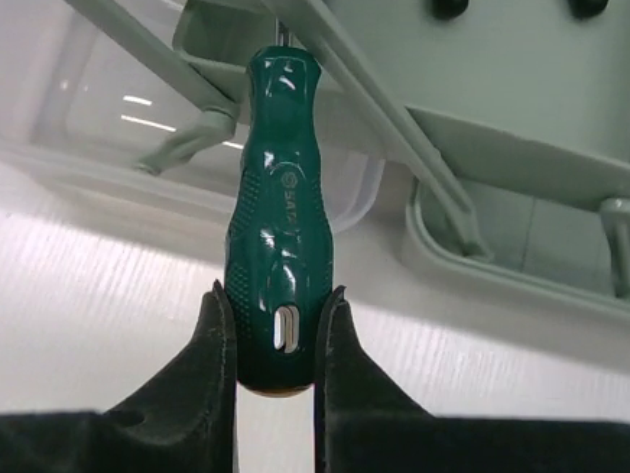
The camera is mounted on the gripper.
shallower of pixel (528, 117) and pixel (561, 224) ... pixel (528, 117)
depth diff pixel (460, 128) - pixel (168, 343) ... -13.5 cm
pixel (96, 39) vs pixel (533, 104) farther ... pixel (96, 39)
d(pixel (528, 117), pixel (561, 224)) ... 14.3 cm
